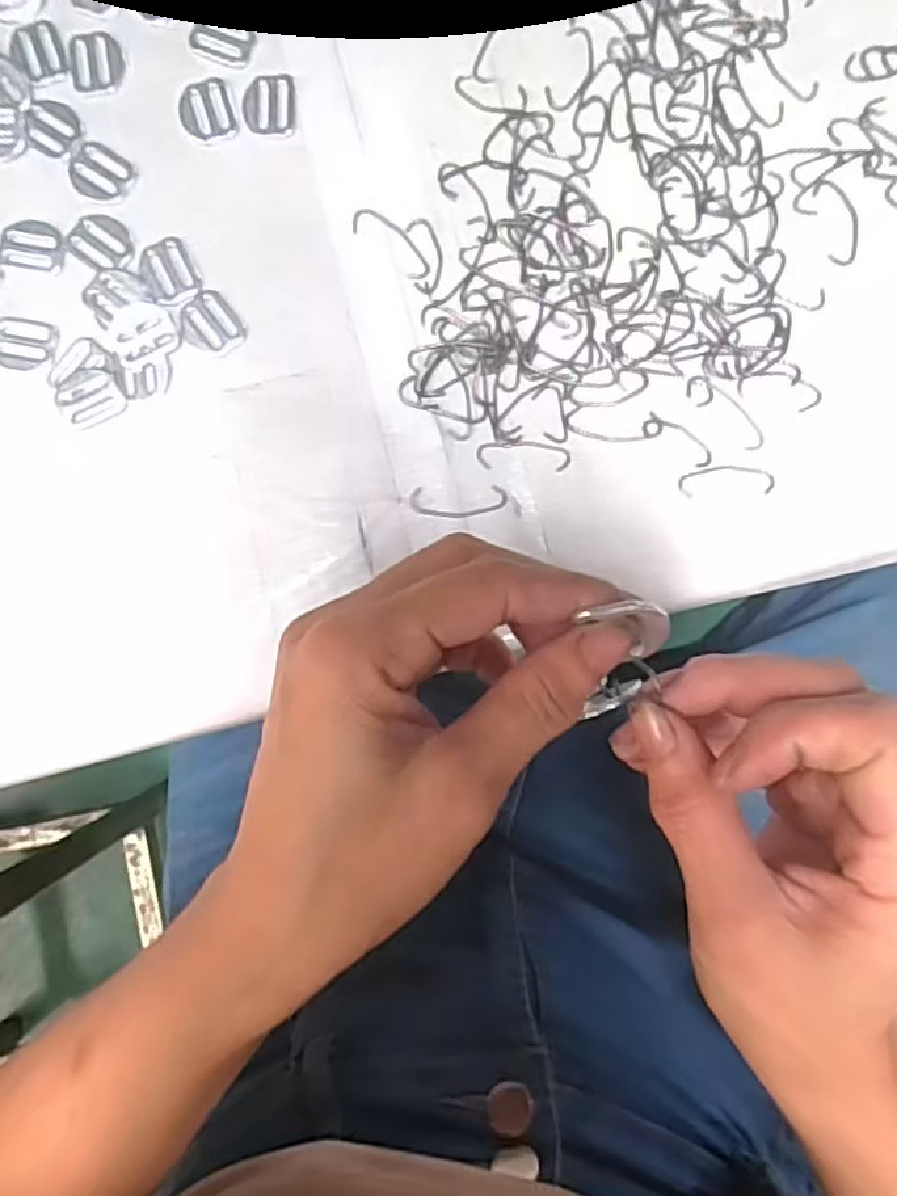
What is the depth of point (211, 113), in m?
0.34
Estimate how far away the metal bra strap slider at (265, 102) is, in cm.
34.0
